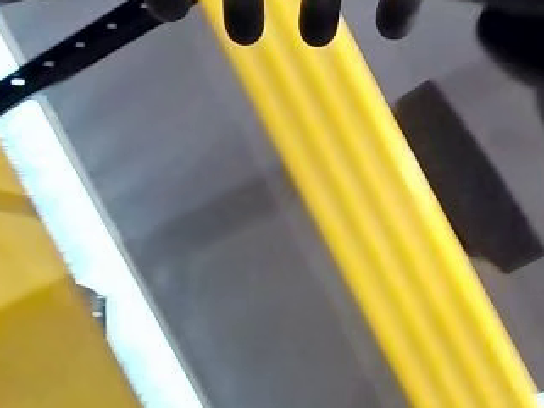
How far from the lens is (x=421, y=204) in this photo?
0.826 feet

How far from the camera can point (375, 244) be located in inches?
10.42

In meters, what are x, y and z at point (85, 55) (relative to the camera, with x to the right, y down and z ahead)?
(-0.256, -0.206, 0.721)

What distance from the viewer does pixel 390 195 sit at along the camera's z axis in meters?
0.255

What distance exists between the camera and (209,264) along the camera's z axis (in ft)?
3.160

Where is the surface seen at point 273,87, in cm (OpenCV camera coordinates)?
(0.1, -5.9, 26.3)

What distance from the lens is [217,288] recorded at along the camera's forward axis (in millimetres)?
967

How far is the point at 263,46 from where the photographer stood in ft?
0.854

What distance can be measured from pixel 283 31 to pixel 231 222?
697mm

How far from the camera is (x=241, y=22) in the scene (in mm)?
160

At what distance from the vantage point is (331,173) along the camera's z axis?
0.864 ft

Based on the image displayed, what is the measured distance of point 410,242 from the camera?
0.844 feet

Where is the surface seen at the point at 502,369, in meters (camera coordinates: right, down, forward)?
(0.110, 0.079, 0.258)
